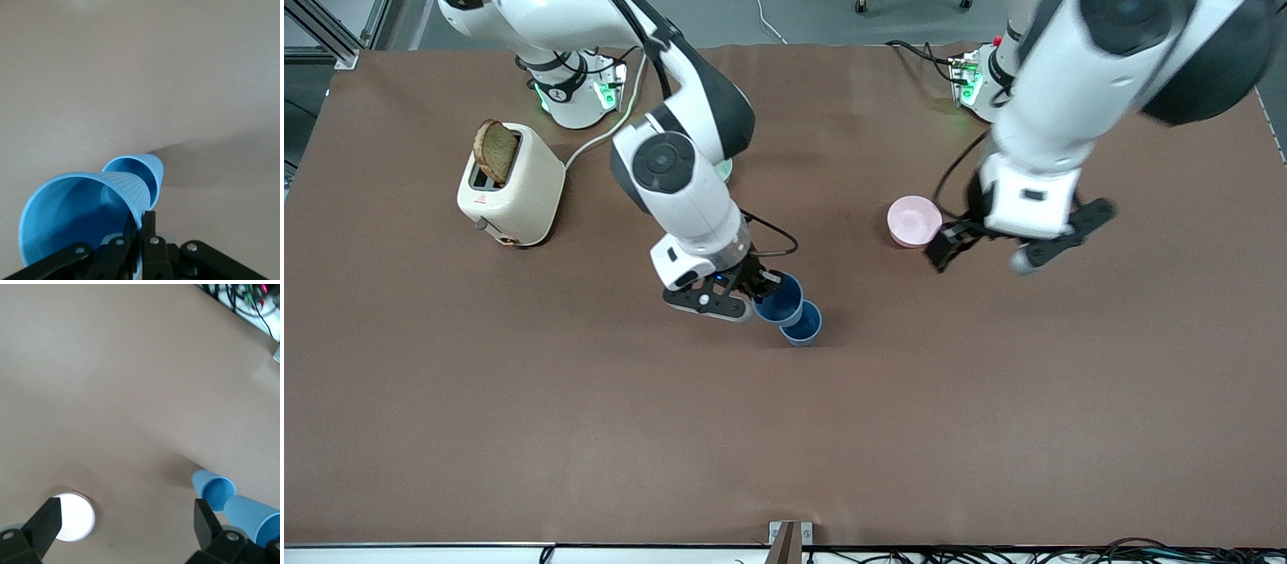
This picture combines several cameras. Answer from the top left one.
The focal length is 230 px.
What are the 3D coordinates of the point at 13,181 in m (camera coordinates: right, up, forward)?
(-0.261, -0.085, 0.485)

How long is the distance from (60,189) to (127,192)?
0.200 ft

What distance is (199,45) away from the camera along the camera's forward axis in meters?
0.355

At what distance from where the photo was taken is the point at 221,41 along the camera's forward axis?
344 millimetres

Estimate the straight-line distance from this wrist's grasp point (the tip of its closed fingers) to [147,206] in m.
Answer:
0.023

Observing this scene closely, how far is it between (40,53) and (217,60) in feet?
1.063

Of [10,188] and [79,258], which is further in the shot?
[10,188]

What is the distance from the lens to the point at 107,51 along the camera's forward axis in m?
0.399

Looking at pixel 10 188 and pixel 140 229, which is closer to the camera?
pixel 140 229

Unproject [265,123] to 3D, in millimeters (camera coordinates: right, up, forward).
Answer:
(196, 26, 336)

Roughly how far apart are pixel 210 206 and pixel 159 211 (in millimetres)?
90

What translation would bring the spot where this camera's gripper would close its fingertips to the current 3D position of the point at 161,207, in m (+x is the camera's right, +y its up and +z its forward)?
(0.037, -0.059, 0.235)

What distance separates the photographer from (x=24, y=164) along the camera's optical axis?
0.472m

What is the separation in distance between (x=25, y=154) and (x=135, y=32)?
316mm

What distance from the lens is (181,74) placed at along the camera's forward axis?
367 mm

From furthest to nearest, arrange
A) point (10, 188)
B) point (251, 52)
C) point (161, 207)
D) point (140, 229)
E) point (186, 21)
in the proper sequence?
point (10, 188) > point (161, 207) > point (186, 21) > point (251, 52) > point (140, 229)

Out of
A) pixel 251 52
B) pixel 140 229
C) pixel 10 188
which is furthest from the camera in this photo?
pixel 10 188

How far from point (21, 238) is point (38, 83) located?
36.2 cm

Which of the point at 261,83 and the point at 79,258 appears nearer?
the point at 79,258

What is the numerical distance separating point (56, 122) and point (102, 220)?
280 millimetres

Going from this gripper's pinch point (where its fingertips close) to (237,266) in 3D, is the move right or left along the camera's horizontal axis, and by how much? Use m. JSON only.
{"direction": "right", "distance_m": 0.039}

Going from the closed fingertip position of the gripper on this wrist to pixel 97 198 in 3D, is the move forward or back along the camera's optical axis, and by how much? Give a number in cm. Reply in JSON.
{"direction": "forward", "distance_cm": 5.9}

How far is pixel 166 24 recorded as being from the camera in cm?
36.6

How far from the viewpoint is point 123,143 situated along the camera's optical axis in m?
0.408

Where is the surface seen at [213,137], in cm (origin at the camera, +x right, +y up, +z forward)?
(12.0, 0.4, 36.2)

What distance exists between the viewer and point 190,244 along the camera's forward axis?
0.356 feet

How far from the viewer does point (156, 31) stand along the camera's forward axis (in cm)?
37.2
